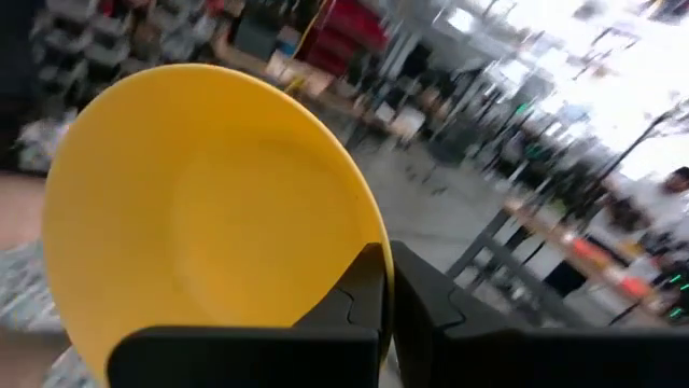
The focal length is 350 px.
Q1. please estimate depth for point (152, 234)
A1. 0.15 m

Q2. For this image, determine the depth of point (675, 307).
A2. 2.04 m

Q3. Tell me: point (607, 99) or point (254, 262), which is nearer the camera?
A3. point (254, 262)

